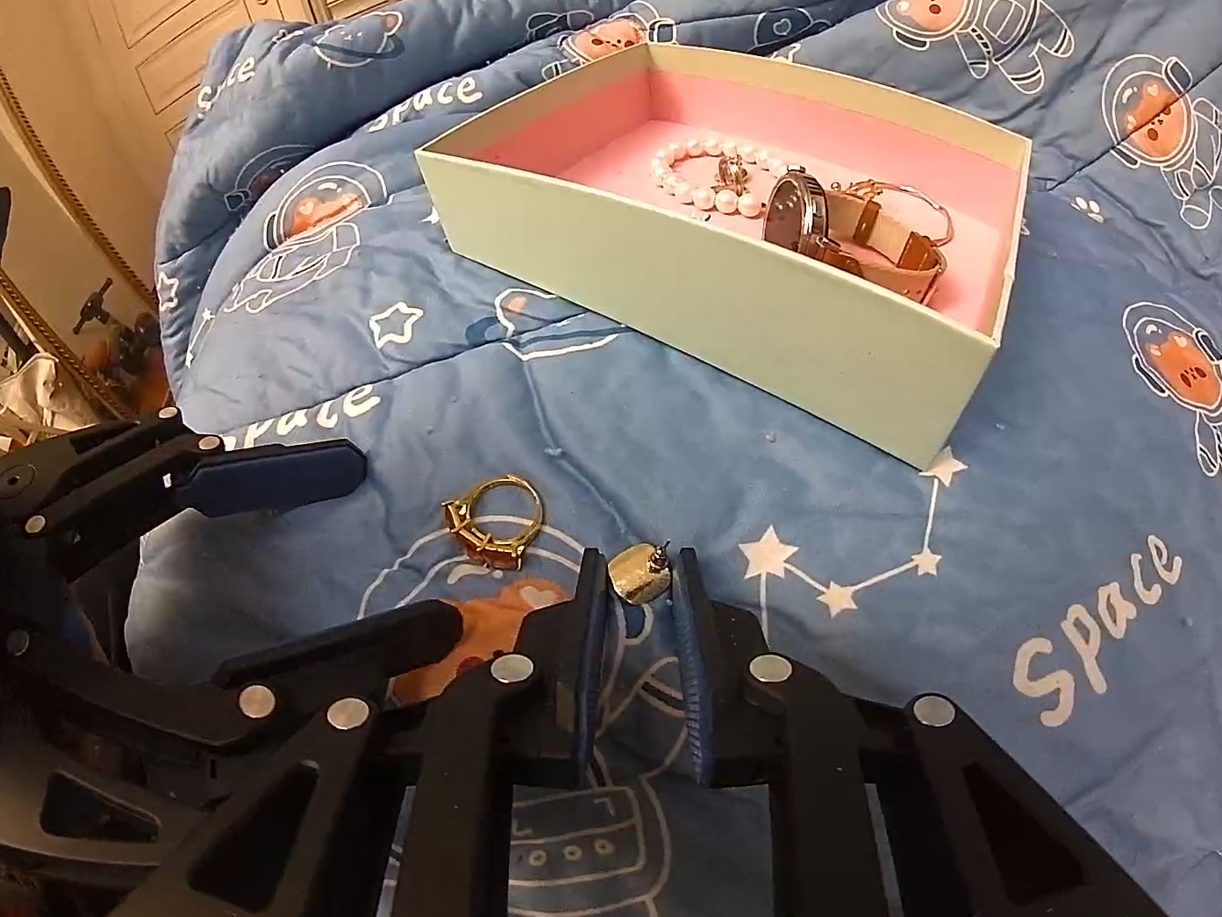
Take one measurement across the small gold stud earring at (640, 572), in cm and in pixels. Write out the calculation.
Real span ~ 1.4 cm
Endpoints: (634, 545), (647, 604)
Span in the image = sqrt((647 - 634)**2 + (604 - 545)**2) = 60 px
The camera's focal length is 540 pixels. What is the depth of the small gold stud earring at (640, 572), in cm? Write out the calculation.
Distance from the camera = focal length * real span / span in the image = 540 * 1.4 / 60 = 12.6 cm
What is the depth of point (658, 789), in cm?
9.1
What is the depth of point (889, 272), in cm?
14.7
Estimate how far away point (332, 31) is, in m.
0.232
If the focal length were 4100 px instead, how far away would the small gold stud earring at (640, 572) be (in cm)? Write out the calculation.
Distance from the camera = focal length * real span / span in the image = 4100 * 1.4 / 60 = 95.7 cm
